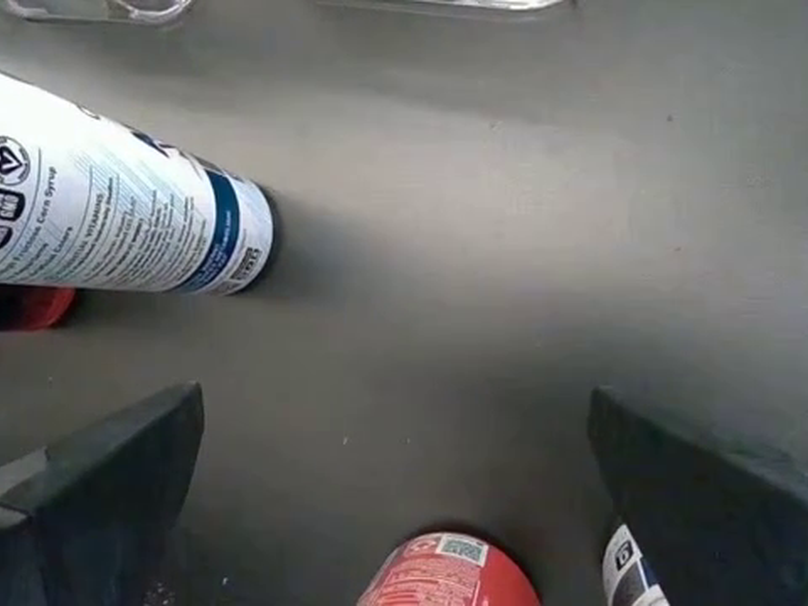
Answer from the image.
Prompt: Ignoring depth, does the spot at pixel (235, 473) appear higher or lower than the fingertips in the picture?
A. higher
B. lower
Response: B.

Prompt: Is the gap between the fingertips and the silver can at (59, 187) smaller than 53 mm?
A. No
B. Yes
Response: A.

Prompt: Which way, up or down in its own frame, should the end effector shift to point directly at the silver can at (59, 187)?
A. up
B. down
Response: A.

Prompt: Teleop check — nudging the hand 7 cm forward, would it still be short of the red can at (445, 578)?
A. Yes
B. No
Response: B.

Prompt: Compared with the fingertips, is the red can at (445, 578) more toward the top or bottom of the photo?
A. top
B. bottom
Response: B.

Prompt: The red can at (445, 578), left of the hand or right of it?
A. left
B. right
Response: B.

